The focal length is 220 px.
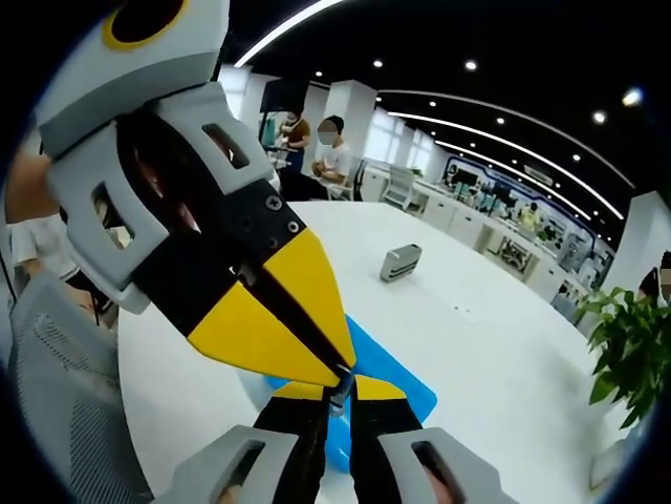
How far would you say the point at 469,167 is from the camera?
15.024ft

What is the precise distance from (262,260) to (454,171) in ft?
16.032

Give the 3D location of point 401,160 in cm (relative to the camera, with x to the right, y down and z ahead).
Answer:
(149.8, -255.2, 475.5)

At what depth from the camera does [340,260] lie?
499mm

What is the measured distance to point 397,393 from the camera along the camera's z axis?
80 millimetres

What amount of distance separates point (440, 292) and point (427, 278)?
5.5cm

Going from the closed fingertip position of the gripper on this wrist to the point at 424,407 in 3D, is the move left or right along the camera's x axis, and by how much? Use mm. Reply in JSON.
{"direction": "right", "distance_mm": 85}

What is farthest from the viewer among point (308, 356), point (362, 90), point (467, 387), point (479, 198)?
point (479, 198)

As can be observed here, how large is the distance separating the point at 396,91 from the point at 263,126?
2.858 meters

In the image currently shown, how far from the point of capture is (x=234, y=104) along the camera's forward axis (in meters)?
2.789

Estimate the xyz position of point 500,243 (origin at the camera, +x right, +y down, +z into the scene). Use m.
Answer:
(2.989, -0.433, 3.294)

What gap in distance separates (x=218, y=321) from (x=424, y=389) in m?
0.223

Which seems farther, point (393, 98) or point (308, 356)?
point (393, 98)

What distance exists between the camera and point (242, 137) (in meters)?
0.064

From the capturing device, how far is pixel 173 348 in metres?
0.213

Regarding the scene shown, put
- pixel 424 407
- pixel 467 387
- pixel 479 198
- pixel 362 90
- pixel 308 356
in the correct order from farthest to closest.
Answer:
pixel 479 198 → pixel 362 90 → pixel 467 387 → pixel 424 407 → pixel 308 356

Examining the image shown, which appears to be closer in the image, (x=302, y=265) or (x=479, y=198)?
(x=302, y=265)

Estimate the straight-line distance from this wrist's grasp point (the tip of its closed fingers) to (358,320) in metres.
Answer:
0.225

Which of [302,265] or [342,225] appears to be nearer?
[302,265]

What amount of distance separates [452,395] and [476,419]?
5.7 centimetres

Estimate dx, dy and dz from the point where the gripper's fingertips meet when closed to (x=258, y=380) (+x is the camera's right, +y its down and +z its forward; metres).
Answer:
(-0.096, 0.069, 0.095)

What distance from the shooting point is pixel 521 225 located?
3.028 meters

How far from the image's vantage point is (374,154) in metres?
4.416

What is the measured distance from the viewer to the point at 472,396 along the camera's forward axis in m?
0.243

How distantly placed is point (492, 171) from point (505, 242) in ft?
6.925

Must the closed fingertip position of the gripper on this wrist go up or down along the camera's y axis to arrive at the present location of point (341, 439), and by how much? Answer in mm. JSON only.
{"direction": "down", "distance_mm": 113}

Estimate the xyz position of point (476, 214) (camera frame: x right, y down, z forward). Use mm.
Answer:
(1487, -559, 2020)
